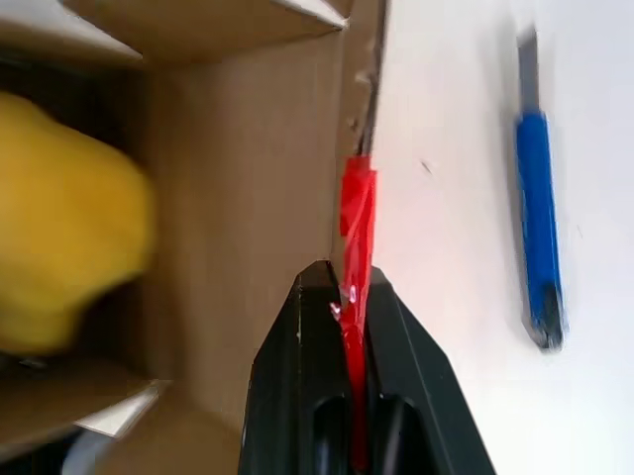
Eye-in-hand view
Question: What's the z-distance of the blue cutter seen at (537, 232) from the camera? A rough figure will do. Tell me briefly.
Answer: 7 in, roughly.

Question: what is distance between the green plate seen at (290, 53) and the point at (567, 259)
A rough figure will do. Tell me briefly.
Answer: I'd need a view that shows the green plate, and this one doesn't.

